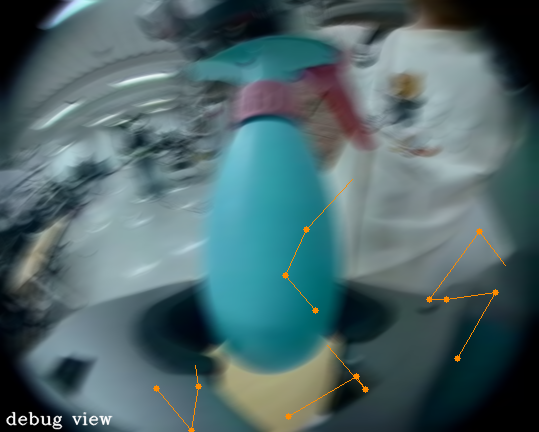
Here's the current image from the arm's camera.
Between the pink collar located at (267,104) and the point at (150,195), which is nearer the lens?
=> pink collar located at (267,104)
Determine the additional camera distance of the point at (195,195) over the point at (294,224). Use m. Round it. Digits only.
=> 2.15
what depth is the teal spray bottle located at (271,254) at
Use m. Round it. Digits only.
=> 0.05
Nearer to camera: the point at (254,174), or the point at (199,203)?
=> point at (254,174)
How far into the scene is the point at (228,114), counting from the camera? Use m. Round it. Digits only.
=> 1.47
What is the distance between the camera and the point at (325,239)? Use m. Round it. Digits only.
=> 0.06
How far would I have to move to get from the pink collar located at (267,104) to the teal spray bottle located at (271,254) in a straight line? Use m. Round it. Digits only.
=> 0.08
